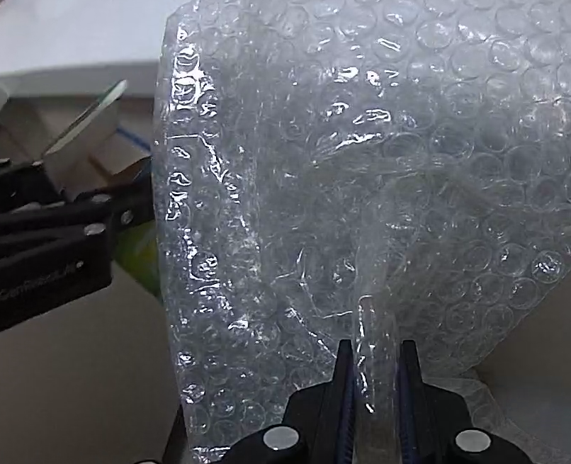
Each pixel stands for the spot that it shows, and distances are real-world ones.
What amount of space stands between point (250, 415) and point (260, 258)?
5.3cm

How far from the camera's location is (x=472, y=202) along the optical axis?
0.121 m

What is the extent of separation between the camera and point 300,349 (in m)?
0.134

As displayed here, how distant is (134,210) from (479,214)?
0.147m

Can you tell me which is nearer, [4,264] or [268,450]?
[268,450]

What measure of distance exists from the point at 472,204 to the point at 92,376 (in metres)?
0.714

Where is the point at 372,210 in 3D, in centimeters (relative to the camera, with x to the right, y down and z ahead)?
(2.6, -0.7, 12.8)

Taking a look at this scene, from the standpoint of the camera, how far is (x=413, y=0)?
11.4 centimetres

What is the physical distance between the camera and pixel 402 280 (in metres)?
0.124

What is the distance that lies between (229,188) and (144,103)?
23.2 centimetres

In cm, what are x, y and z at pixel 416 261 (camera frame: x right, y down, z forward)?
(3.8, 0.8, 12.3)

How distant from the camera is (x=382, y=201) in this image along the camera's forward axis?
4.99 inches

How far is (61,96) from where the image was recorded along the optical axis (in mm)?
385

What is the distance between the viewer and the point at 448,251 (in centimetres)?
12.2

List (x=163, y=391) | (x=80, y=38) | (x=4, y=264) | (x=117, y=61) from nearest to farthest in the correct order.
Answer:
(x=4, y=264)
(x=117, y=61)
(x=80, y=38)
(x=163, y=391)

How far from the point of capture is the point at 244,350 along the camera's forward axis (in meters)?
0.140

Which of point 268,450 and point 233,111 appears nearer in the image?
point 268,450
